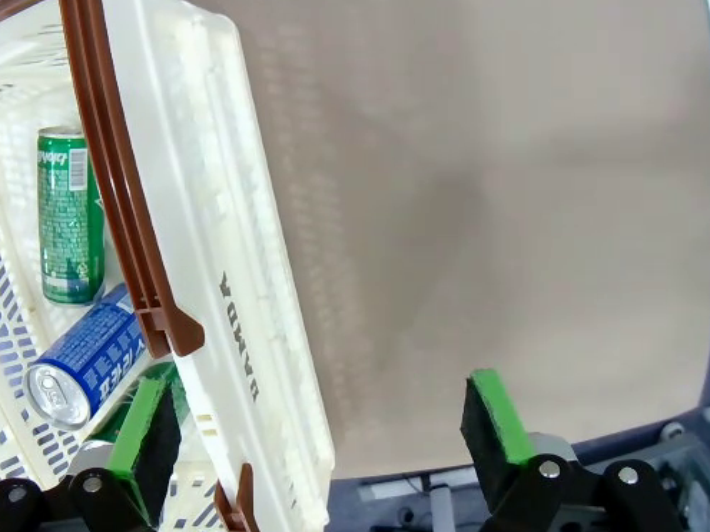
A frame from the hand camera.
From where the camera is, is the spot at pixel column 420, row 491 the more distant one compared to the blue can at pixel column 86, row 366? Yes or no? yes
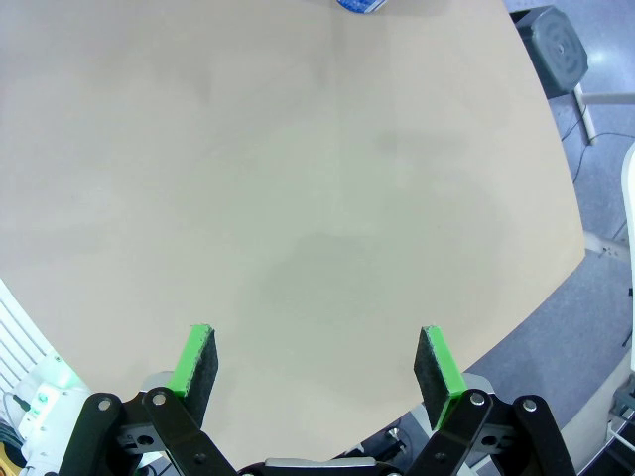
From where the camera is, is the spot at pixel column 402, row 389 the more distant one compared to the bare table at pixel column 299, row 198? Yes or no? yes
